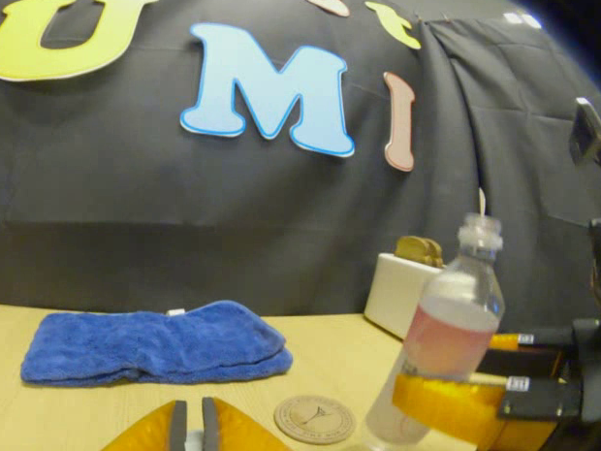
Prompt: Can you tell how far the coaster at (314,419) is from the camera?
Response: It's 28.0 centimeters away.

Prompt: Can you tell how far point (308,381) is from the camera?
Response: It's 37.5 centimeters away.

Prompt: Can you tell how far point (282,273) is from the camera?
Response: It's 63.8 centimeters away.

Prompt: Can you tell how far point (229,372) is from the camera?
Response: It's 33.6 centimeters away.

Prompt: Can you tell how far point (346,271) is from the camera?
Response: It's 72.9 centimeters away.

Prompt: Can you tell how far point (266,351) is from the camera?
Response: It's 37.7 centimeters away.

